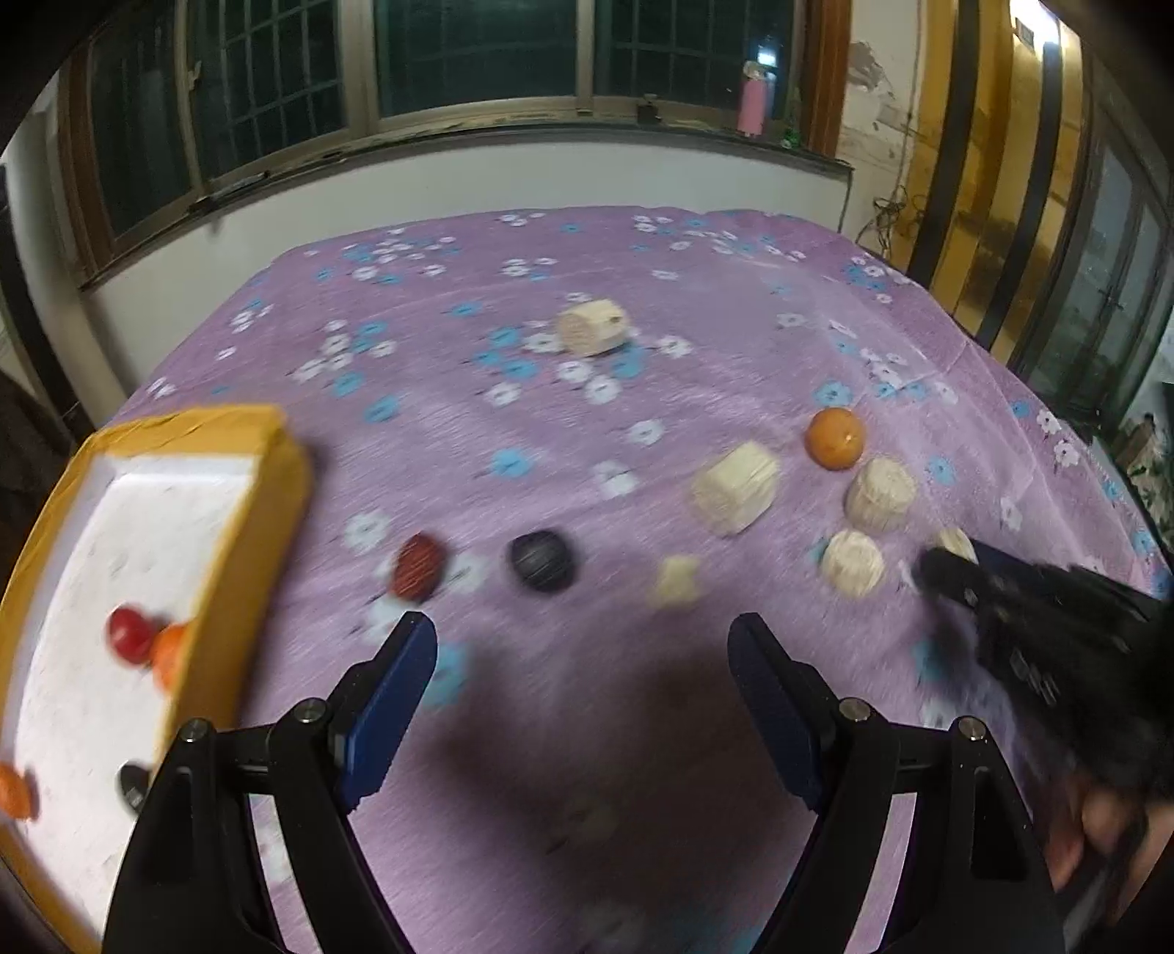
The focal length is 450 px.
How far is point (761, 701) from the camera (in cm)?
8.6
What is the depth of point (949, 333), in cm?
29.4
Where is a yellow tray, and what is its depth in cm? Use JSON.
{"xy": [230, 465], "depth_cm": 19.3}
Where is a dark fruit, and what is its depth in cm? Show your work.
Pixel: (540, 558)
Opposite edges: (533, 532), (553, 592)
Apparent span = √((553 - 533)² + (592 - 532)²) = 63 px
Actual span ≈ 2.2 cm
Distance from the camera = focal length × actual span / apparent span = 450 × 2.2 / 63 = 15.7 cm
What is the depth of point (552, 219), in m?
0.465
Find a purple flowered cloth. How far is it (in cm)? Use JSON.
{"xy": [580, 789], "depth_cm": 11.8}
